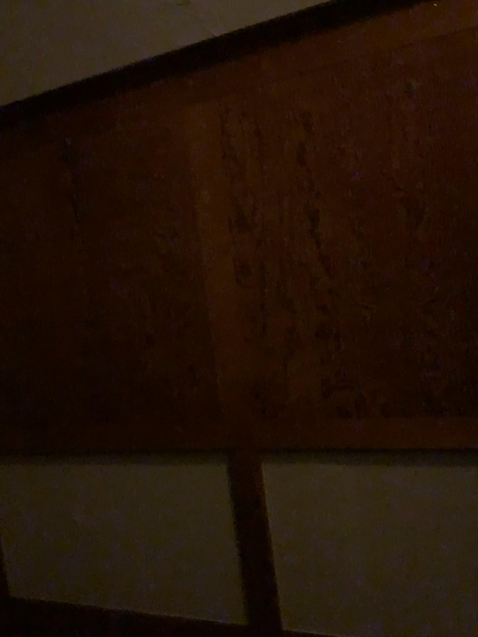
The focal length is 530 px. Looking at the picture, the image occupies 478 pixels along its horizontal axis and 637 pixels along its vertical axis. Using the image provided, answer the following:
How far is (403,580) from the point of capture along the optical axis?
173cm

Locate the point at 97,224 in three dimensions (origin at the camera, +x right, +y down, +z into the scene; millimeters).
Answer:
(-525, -327, 1994)

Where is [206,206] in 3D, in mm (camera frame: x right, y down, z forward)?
(-107, -359, 1828)

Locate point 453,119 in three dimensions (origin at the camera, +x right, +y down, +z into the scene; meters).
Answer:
(0.62, -0.55, 1.53)

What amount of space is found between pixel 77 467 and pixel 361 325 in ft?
4.30

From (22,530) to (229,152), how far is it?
1793 millimetres

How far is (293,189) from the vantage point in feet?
5.64

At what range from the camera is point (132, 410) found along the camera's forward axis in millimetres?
2023

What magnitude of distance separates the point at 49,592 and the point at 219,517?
0.94 metres

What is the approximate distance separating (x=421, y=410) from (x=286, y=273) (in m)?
0.60

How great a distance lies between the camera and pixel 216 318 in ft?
6.06

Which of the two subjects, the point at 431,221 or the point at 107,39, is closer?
the point at 431,221

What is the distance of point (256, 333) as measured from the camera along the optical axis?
1811mm

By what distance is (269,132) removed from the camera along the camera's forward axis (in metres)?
1.73

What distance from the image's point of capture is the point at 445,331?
1598mm

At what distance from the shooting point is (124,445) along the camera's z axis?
204 cm

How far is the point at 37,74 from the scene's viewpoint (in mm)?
2066

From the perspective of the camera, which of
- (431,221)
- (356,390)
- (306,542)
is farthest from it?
(306,542)

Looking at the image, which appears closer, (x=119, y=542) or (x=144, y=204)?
(x=144, y=204)

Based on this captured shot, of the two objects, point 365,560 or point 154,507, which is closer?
point 365,560

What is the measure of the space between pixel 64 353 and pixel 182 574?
0.97m

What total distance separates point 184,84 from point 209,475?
4.53 ft

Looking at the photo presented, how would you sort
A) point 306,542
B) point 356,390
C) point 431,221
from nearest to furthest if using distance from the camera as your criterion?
point 431,221 → point 356,390 → point 306,542
